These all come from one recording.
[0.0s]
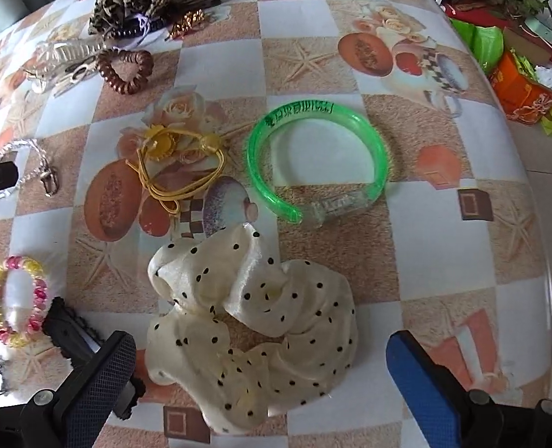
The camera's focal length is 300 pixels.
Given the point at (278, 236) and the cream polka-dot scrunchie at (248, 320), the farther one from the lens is the point at (278, 236).
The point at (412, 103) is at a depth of 17.6 cm.
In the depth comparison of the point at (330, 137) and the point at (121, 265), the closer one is the point at (121, 265).
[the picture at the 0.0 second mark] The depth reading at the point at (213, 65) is 19.2 cm.
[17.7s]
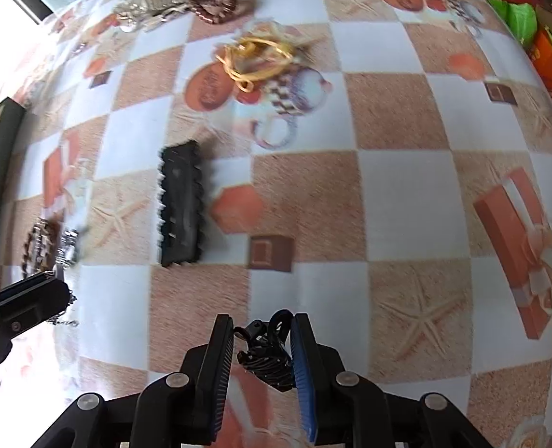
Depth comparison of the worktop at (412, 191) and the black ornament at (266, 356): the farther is the worktop.
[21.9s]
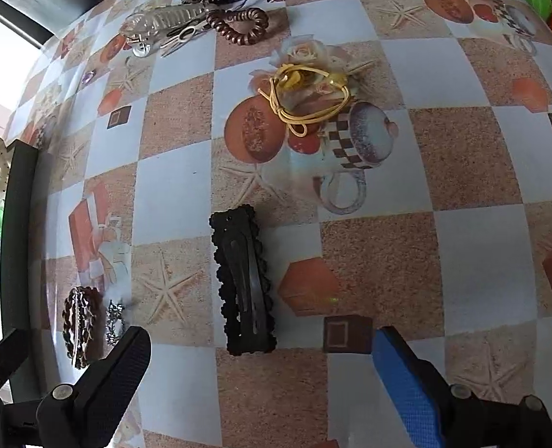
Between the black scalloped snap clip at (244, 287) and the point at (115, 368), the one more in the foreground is the point at (115, 368).
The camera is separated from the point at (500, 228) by 13.1 cm.
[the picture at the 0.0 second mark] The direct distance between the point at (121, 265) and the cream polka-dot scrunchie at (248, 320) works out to 9.0 cm.
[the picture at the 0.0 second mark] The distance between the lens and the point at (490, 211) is 15.1 cm.
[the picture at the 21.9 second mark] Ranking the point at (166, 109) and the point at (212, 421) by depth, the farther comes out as the point at (166, 109).
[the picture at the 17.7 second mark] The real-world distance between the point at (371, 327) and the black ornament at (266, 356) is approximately 6.1 cm.
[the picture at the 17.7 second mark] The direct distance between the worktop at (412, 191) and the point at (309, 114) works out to 8.1 cm.
